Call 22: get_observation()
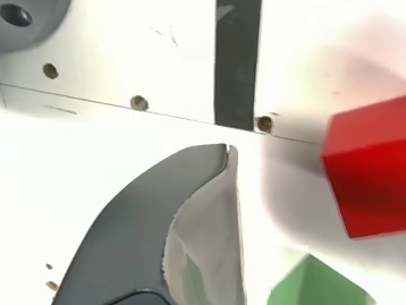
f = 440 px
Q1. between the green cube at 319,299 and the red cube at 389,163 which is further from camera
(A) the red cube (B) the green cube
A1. (B) the green cube

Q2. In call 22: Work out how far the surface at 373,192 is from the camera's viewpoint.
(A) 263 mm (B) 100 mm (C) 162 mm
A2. (C) 162 mm

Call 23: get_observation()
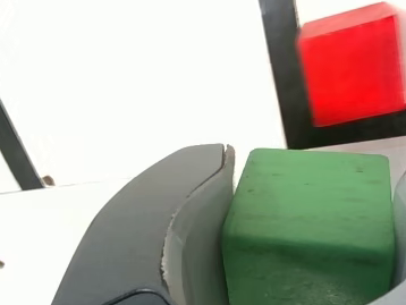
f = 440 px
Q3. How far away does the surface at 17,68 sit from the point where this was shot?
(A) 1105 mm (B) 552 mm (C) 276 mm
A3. (C) 276 mm

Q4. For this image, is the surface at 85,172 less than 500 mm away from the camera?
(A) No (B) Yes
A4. (B) Yes

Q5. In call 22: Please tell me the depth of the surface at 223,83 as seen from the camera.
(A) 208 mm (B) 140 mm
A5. (A) 208 mm

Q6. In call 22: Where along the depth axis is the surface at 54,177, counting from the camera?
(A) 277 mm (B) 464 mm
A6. (A) 277 mm

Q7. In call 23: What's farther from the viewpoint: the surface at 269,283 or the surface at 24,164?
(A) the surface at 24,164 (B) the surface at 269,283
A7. (A) the surface at 24,164

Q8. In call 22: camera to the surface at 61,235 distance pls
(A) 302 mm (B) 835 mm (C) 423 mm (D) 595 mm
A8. (A) 302 mm

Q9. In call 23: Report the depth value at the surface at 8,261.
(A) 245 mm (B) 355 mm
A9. (B) 355 mm

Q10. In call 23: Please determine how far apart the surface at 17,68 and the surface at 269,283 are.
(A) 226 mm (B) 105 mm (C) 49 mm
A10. (A) 226 mm

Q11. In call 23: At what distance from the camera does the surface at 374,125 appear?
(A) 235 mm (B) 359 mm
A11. (A) 235 mm

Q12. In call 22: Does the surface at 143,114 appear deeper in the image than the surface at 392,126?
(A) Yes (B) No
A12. (A) Yes

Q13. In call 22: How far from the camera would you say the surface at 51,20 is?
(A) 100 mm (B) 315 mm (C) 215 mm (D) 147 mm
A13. (C) 215 mm

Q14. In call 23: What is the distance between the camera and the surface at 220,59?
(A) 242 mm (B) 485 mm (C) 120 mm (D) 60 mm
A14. (A) 242 mm

